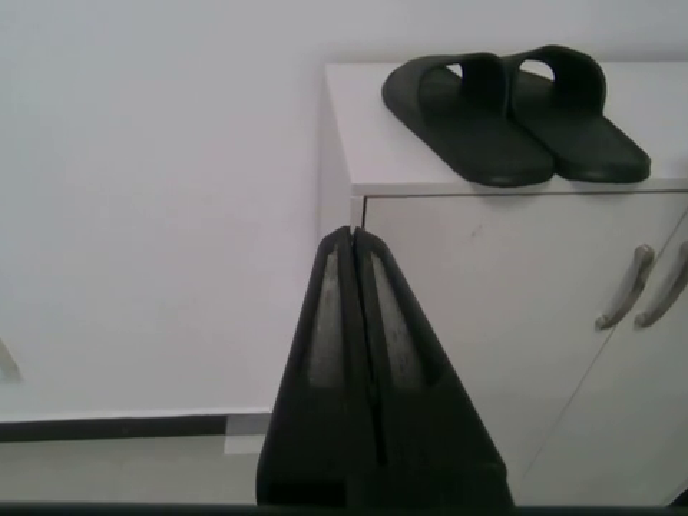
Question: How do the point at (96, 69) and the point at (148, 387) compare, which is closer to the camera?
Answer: The point at (96, 69).

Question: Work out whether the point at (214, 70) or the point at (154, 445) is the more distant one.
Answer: The point at (154, 445).

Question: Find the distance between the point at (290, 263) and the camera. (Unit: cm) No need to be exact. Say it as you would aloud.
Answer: Sixty-three centimetres.

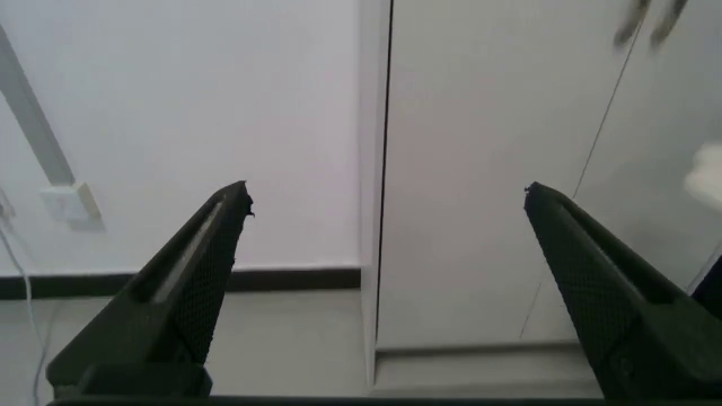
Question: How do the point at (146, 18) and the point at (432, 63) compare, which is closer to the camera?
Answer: The point at (432, 63).

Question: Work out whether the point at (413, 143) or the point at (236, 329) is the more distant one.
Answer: The point at (236, 329).

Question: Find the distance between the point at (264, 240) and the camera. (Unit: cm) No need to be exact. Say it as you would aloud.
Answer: Seventy-one centimetres.

